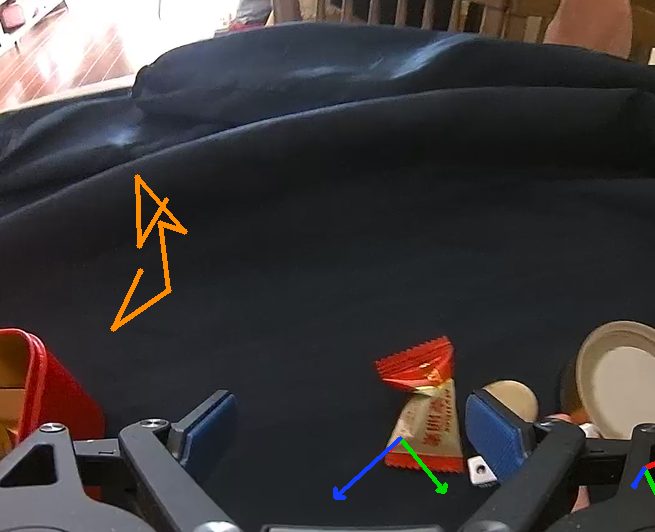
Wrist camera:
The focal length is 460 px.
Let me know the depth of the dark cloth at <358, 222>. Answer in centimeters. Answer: 25.9 cm.
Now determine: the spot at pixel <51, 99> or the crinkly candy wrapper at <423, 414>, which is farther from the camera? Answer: The spot at pixel <51, 99>.
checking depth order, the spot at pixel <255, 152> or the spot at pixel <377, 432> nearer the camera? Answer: The spot at pixel <377, 432>.
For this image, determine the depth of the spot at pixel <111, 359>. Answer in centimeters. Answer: 21.2 cm.
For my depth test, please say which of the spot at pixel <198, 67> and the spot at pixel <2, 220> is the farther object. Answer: The spot at pixel <198, 67>.
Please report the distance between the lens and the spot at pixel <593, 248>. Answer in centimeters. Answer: 25.6 cm.
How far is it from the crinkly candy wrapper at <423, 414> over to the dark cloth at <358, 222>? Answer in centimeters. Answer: 11.8 cm.
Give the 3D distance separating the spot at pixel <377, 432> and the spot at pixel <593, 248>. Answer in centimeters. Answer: 18.0 cm.
